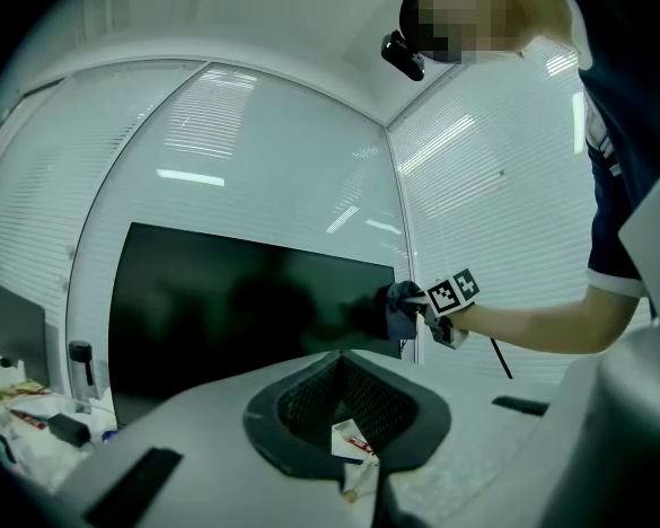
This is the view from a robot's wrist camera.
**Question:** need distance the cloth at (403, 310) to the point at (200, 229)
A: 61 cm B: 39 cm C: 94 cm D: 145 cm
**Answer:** A

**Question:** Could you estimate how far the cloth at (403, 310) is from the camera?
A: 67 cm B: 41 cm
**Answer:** B

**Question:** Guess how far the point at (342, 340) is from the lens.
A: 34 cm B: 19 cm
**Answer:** A

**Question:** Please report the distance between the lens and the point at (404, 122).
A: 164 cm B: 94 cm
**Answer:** B

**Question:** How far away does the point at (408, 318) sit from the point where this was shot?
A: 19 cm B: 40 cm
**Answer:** B

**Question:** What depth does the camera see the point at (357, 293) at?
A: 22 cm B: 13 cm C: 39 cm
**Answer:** C

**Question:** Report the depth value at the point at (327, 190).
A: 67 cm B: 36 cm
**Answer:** A

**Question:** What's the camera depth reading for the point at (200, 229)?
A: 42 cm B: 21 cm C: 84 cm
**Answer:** A

